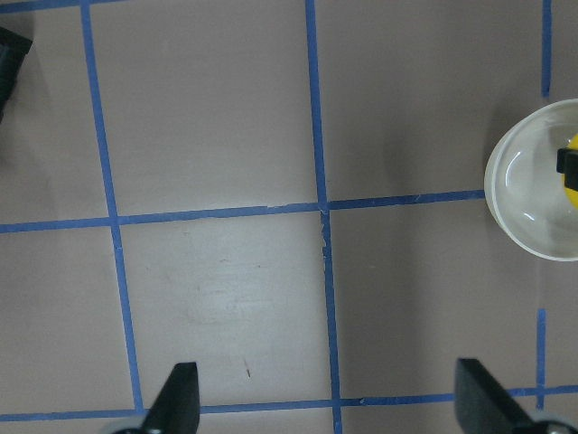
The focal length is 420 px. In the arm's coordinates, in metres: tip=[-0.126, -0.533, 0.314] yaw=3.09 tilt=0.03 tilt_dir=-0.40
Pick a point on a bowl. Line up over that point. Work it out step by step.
Bowl: pixel (530, 207)
Spot straight below the gripper: (311, 240)
Offset right in the image ≈ 0.241 m
Offset up in the image ≈ 0.034 m
Image right, in the arm's axes = (cos(yaw), sin(yaw)) = (cos(3.09), sin(3.09)) = (-0.999, 0.052)
Image up, in the arm's axes = (-sin(yaw), cos(yaw)) = (-0.052, -0.999)
Move = offset right × image right + offset up × image up = 0.241 × (-0.999, 0.052) + 0.034 × (-0.052, -0.999) = (-0.243, -0.021) m
Goal = tip + move = (-0.126, -0.533) + (-0.243, -0.021) = (-0.369, -0.554) m
Distance to move = √((-0.243)² + (-0.021)²) = 0.244 m
Lined up to begin with (within 0.02 m)? 0.244 ≥ 0.02, so no
